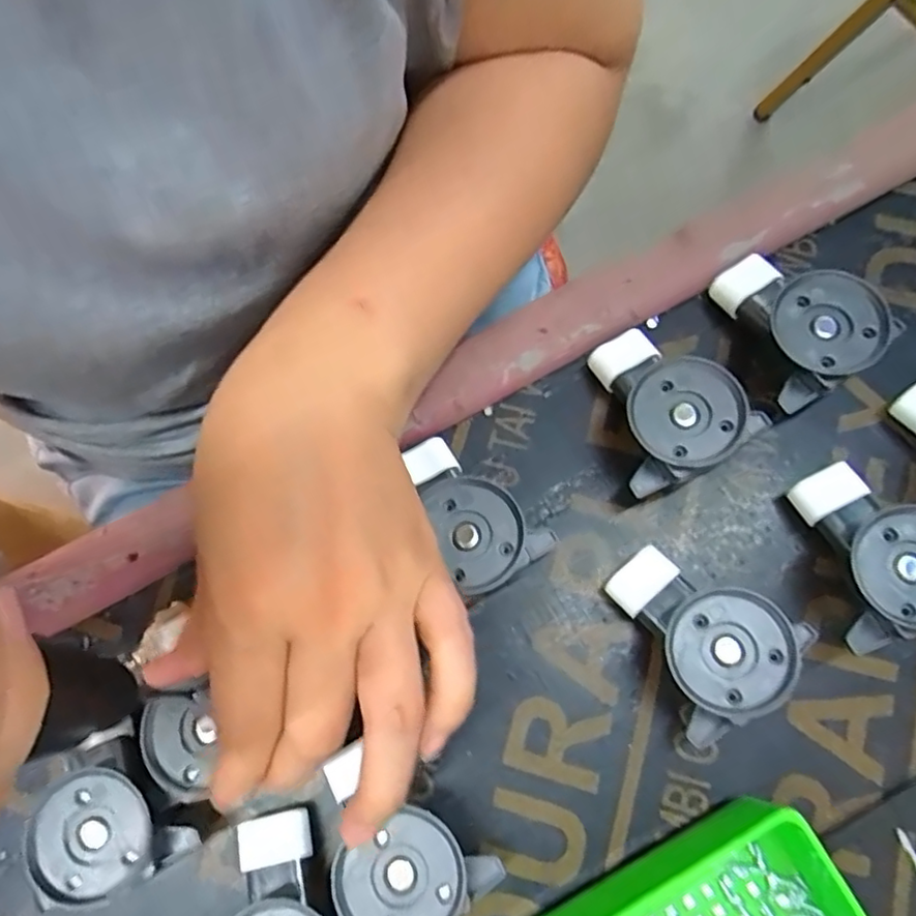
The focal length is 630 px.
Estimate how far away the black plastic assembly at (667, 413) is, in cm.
24.6
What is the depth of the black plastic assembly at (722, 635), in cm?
22.9
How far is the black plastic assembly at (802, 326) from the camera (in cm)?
25.0
